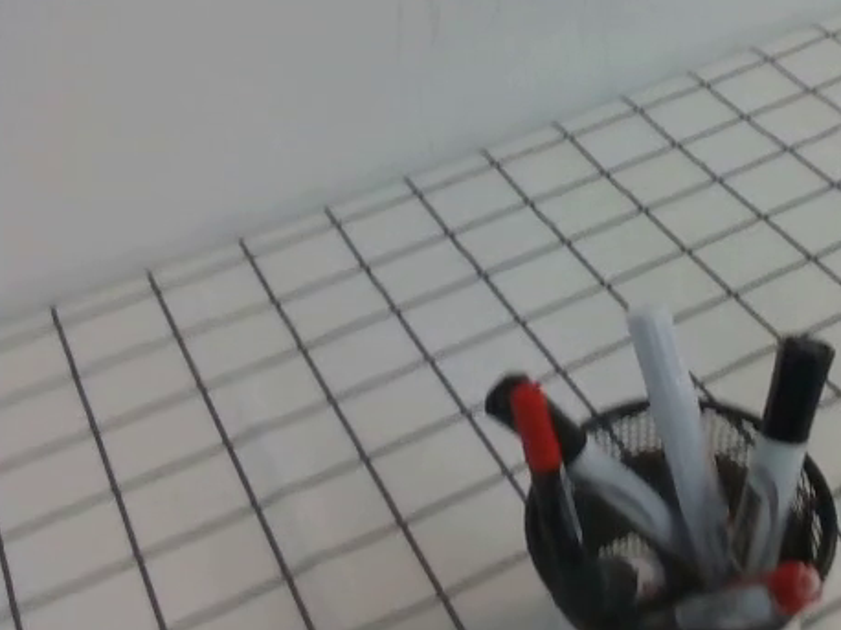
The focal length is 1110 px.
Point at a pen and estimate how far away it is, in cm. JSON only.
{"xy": [649, 324], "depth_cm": 33.0}
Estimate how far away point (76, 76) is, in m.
0.498
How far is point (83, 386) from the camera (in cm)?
52.6
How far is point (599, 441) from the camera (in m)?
0.350
